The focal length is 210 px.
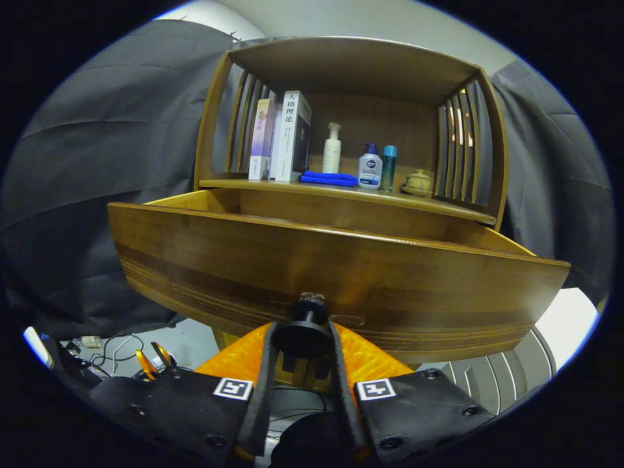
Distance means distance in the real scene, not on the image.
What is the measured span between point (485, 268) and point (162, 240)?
269mm

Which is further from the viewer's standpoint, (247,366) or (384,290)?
(384,290)

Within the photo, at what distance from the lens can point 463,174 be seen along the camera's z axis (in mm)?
374

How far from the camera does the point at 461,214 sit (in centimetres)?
27.1

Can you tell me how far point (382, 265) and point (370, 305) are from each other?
0.122 ft

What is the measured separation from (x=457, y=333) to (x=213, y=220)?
0.23 m

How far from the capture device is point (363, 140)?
0.57m

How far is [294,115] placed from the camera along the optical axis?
0.41 meters

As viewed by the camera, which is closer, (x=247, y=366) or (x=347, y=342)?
(x=247, y=366)

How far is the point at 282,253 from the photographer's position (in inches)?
5.50

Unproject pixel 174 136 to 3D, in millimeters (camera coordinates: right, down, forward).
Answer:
(-603, -507, 702)

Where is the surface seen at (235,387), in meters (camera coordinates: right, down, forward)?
(-0.029, 0.067, 0.056)

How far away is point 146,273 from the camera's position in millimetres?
183

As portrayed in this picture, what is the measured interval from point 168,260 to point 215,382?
15.2 centimetres

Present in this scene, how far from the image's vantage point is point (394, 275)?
131 millimetres

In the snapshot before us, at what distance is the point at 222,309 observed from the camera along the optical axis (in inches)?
6.71

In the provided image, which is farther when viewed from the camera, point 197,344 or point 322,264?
point 197,344
